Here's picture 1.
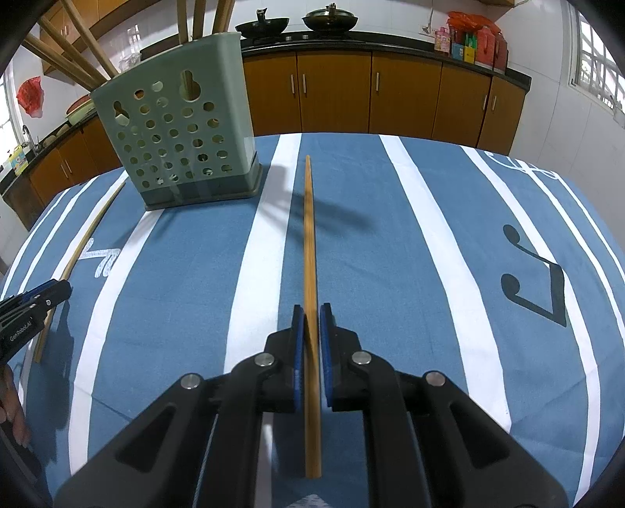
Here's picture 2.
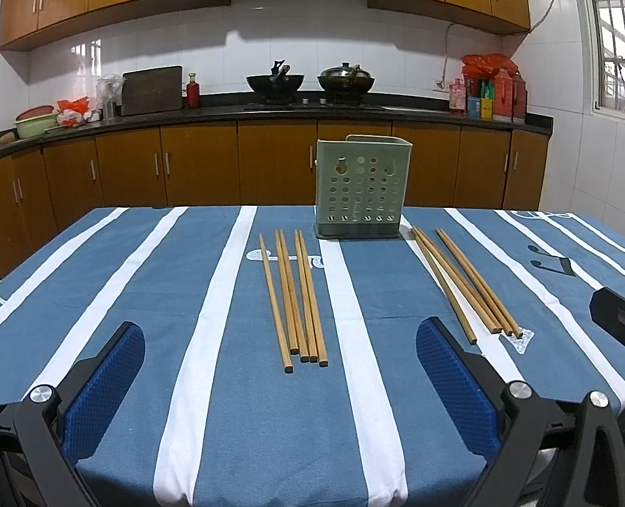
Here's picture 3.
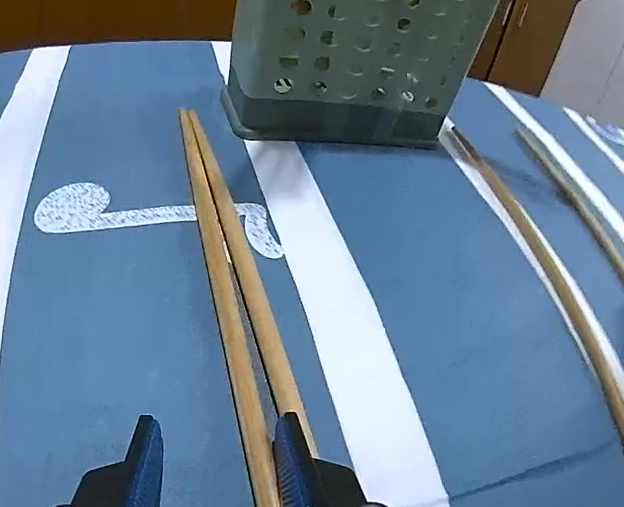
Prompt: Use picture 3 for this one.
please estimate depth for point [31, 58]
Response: It's about 267 millimeters away.

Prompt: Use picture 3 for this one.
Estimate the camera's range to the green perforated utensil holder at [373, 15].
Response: Estimated at 210 millimeters.

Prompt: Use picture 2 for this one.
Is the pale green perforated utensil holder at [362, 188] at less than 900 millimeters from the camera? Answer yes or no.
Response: yes

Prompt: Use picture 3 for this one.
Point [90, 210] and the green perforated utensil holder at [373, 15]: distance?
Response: Just about 161 millimeters.

